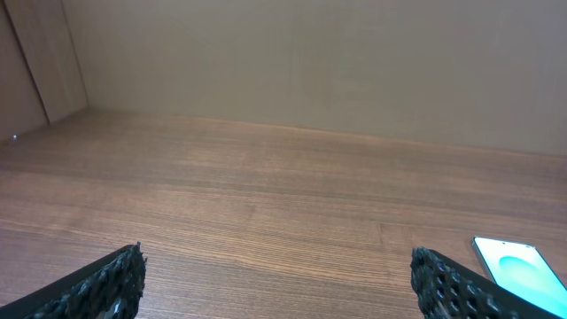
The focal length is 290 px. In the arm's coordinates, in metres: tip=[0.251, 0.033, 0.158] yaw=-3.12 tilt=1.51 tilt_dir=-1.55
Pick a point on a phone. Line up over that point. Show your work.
Phone: at (518, 269)
Spot straight below the gripper: below the picture
Offset right in the picture ≈ 0.263 m
Offset up in the picture ≈ 0.144 m
Picture right, in the arm's axes = (cos(yaw), sin(yaw)) = (cos(-3.12), sin(-3.12)) = (-1.000, -0.022)
Picture up, in the arm's axes = (-sin(yaw), cos(yaw)) = (0.022, -1.000)
Move = offset right * picture right + offset up * picture up = 0.263 * (-1.000, -0.022) + 0.144 * (0.022, -1.000) = (-0.260, -0.150) m
Target = tip + move = (0.251, 0.033) + (-0.260, -0.150) = (-0.009, -0.117) m
Length of the move = sqrt((-0.260)^2 + (-0.150)^2) = 0.300 m
Lined up to begin with (within 0.02 m)? 0.300 >= 0.02, so no
